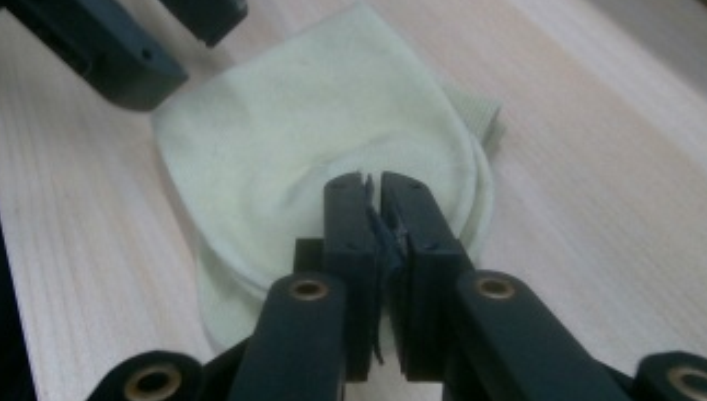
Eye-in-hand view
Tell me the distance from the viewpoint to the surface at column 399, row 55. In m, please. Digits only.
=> 0.132
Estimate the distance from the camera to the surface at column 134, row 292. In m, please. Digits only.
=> 0.132
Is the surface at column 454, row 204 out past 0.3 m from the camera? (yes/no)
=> no
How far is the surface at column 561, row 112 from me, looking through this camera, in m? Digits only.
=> 0.155
